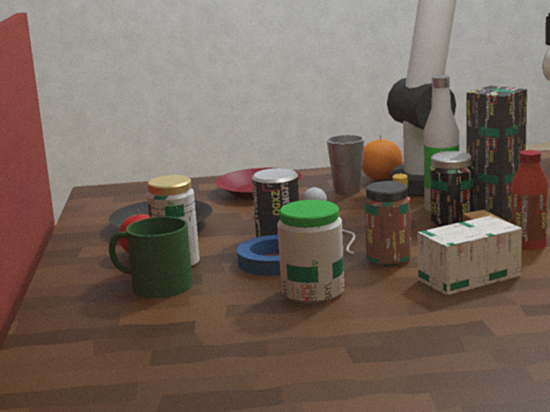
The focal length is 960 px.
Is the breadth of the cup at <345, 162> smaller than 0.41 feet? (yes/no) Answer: Yes.
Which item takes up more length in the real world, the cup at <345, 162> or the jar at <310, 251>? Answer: The jar.
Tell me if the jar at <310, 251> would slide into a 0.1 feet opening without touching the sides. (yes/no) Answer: No.
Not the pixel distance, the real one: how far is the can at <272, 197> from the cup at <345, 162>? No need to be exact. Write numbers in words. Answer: One foot.
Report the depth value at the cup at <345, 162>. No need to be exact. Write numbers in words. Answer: Six feet.
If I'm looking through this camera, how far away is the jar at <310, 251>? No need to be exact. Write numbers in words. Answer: Four feet.
